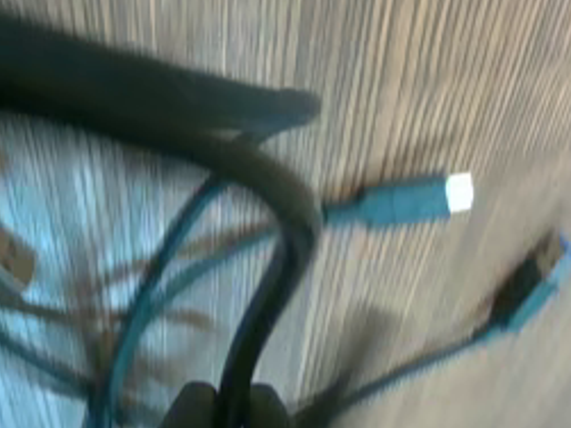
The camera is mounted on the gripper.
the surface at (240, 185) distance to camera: 18.0 cm
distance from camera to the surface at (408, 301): 25.2 cm
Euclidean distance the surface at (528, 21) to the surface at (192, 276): 10.7 cm
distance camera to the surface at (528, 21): 18.3 cm
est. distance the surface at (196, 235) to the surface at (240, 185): 1.8 cm
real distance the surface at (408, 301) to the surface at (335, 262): 4.5 cm
